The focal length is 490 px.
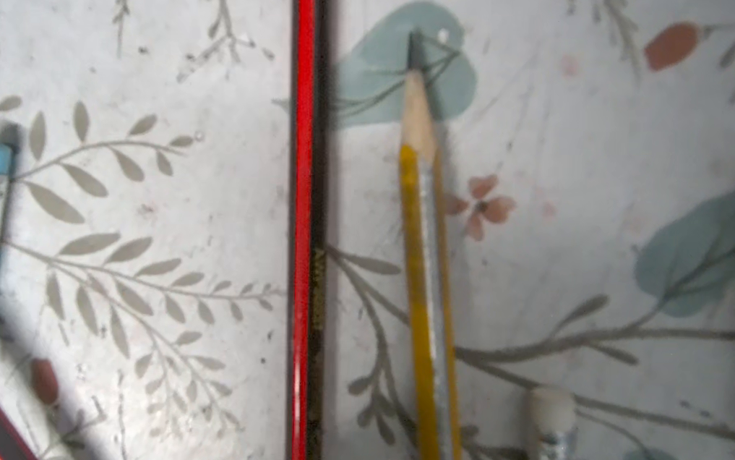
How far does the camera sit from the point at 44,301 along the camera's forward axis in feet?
0.303

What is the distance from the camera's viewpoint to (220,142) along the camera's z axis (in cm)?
9.0

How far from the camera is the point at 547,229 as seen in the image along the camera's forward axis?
89 millimetres

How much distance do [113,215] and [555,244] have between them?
0.083 meters

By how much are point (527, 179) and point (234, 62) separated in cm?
5.6

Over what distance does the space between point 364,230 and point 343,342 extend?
0.066 ft

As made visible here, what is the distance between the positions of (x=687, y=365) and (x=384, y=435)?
5.4cm

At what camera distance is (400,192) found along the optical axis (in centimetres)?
8.9

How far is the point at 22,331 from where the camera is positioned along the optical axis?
0.304 ft

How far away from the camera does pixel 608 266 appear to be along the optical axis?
90mm

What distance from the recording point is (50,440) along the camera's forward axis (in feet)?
0.308

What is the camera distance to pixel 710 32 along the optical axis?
0.087 metres

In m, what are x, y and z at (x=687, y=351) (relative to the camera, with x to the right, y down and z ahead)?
(0.054, 0.020, 0.090)

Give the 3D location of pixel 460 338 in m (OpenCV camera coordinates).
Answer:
(0.016, 0.019, 0.091)

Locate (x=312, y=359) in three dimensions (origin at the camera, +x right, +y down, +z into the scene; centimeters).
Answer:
(-1.1, 2.3, 8.9)

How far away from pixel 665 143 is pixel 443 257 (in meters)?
0.040

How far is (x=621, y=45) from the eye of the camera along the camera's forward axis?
0.087 m
